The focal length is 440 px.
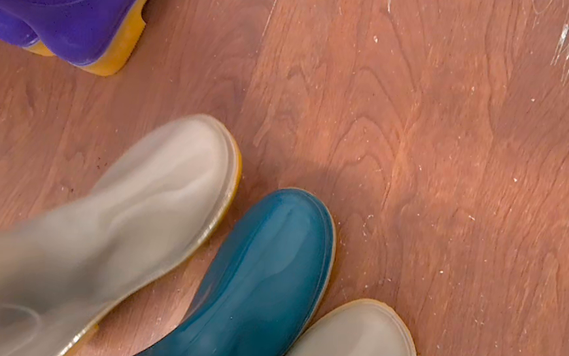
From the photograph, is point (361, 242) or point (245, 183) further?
point (245, 183)

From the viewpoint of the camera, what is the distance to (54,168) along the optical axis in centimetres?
44.4

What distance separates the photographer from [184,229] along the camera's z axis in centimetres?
33.3

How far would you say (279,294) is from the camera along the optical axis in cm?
29.5

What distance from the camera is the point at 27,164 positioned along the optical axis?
1.497ft

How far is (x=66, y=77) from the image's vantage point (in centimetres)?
46.3

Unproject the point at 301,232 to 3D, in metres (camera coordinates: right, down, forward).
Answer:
(0.012, 0.035, 0.302)

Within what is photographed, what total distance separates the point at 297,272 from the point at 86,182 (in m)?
0.239

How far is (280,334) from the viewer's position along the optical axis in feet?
0.970

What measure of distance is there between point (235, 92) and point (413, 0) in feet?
0.553

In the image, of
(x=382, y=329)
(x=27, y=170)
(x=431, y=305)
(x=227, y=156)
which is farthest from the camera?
(x=27, y=170)

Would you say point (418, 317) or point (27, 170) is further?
point (27, 170)

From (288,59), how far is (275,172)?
0.095m

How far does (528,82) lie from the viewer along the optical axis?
0.315 metres

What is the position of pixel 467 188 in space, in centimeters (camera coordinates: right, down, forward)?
(13.5, 0.7, 31.4)

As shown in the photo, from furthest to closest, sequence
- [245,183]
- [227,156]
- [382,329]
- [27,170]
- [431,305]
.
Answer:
[27,170] > [245,183] > [227,156] > [431,305] > [382,329]

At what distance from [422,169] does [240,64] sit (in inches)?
7.25

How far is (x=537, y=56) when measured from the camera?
31.7cm

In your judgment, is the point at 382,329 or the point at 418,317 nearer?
the point at 382,329

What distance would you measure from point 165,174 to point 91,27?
6.54 inches

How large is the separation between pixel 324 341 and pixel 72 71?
0.358 metres

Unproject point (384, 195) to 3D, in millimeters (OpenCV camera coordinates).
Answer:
(78, 12, 333)

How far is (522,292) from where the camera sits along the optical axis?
0.950ft
